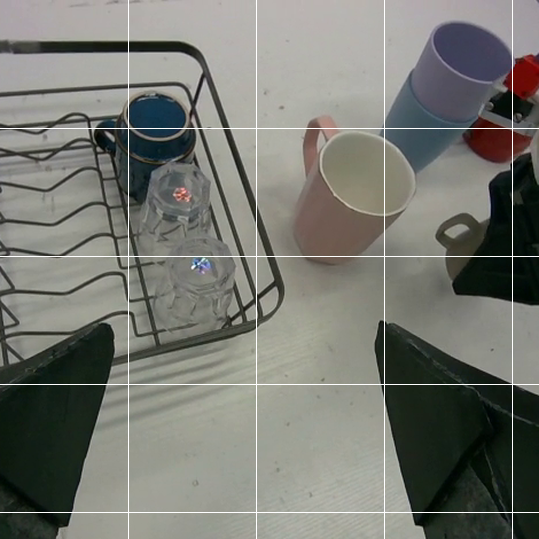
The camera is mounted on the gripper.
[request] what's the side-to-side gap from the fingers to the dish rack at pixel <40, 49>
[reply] left 6.3 inches
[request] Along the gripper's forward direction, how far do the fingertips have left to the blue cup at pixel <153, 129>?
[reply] roughly 9.0 inches
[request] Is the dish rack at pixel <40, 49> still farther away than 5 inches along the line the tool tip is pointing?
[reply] yes
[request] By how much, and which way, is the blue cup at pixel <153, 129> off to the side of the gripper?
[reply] left 3.0 inches
